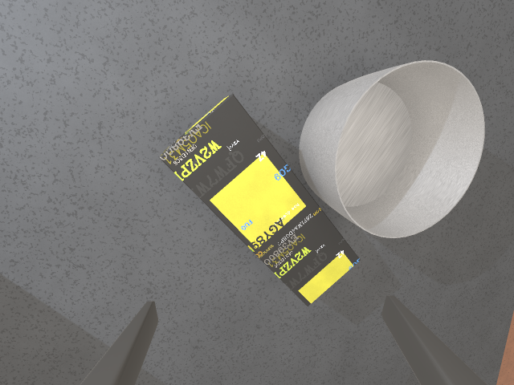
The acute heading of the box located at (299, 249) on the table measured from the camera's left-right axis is 51°.
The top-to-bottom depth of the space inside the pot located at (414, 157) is 75 millimetres.
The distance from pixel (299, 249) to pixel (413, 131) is 191 millimetres.
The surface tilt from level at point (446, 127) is 88°.
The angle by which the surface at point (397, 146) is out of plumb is 90°.
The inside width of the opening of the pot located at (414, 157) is 145 millimetres.
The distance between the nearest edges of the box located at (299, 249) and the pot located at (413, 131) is 10 millimetres.
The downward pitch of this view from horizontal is 69°.
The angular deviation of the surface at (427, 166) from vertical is 4°.
